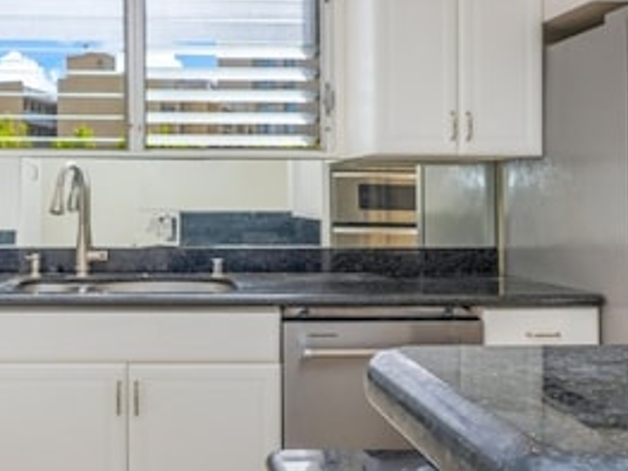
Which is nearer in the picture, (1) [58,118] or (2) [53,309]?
(2) [53,309]

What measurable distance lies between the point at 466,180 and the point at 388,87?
0.51 m

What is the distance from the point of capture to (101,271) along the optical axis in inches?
79.4

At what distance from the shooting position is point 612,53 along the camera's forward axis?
1786mm

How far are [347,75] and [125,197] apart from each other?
2.38 ft

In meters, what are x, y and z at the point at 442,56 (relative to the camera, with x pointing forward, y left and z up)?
(1.95, -0.32, 0.47)

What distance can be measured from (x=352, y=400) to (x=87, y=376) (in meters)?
0.62

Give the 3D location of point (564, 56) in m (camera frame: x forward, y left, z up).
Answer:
(1.94, -0.61, 0.46)

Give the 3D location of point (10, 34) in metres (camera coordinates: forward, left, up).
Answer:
(1.87, 0.85, 0.57)

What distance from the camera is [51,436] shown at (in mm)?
1606

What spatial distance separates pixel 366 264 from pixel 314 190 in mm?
270

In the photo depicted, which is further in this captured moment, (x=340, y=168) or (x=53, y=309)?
(x=340, y=168)

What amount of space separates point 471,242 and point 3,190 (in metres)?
1.41

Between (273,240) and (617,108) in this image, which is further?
(273,240)

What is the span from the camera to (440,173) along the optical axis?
7.46ft

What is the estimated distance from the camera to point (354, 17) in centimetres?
201

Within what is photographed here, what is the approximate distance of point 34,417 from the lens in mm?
1595

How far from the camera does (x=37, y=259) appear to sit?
1963mm

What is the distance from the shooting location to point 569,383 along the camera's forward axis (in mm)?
376

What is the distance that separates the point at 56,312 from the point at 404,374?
1375 millimetres

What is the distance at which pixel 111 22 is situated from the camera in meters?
1.95
